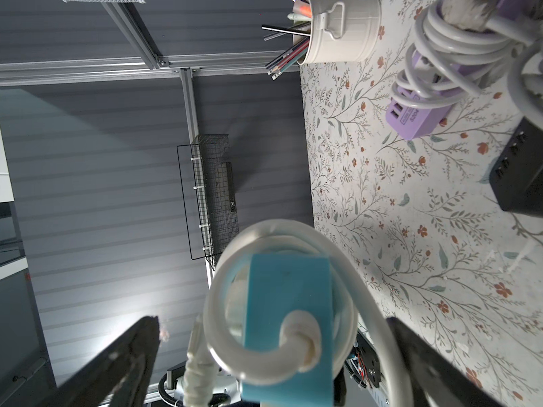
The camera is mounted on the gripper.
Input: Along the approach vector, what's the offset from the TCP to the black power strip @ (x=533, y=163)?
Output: About 3.6 inches
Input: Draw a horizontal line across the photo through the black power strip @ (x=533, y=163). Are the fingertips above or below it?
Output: Below
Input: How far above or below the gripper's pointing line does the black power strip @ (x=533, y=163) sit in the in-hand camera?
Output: Up 1.5 inches
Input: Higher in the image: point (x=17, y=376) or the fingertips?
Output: The fingertips
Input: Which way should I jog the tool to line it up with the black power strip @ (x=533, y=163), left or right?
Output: Right
